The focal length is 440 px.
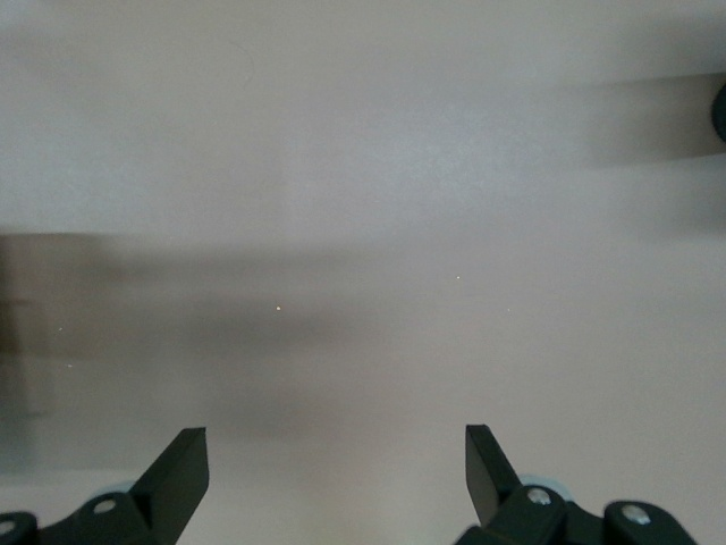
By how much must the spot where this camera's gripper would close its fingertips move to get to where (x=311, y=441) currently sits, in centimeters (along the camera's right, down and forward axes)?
(-6.8, 18.0, 46.7)

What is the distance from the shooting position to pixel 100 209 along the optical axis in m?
0.585

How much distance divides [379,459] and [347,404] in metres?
0.095

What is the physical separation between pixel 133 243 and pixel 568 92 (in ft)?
1.971

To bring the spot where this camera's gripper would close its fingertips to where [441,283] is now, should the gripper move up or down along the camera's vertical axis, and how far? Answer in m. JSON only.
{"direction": "up", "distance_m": 0.048}

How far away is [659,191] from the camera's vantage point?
1.841 feet

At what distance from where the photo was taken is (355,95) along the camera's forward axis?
1.817 ft

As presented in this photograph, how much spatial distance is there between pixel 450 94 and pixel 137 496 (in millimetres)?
548

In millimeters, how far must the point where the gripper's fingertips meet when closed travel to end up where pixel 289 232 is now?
445

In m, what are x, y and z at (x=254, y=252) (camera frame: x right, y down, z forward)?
(-0.149, -0.029, 0.589)

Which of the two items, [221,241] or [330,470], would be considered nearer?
[221,241]

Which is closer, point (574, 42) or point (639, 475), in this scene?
point (574, 42)

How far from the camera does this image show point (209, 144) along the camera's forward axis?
1.865 ft

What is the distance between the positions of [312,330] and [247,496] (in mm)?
276

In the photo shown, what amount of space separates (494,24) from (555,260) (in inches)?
12.08

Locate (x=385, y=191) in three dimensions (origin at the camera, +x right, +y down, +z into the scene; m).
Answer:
(0.025, -0.108, 0.572)

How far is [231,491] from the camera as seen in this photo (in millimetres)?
647

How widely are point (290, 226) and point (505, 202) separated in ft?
0.926

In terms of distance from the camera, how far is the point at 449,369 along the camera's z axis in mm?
608

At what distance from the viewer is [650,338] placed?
593 millimetres

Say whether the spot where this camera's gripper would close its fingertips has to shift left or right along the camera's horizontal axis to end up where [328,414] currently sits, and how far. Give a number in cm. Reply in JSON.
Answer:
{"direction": "left", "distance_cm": 4.2}

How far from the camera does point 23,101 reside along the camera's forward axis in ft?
1.850

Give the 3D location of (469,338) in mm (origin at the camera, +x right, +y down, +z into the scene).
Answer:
(141, 88, 600)

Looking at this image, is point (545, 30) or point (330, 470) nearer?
point (545, 30)

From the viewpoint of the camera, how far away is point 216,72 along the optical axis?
0.554 m
